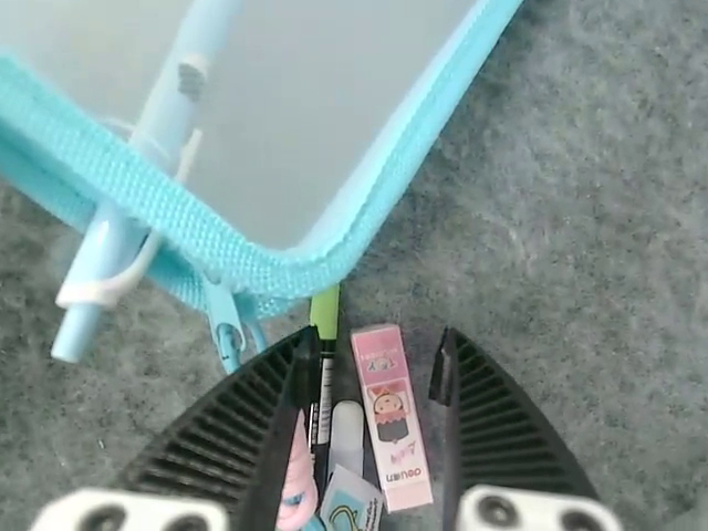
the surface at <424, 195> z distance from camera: 185 millimetres
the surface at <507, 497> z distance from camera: 76 millimetres
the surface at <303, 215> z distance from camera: 181 millimetres
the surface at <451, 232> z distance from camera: 185 millimetres
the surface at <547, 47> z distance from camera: 193 millimetres
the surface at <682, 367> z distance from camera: 186 millimetres
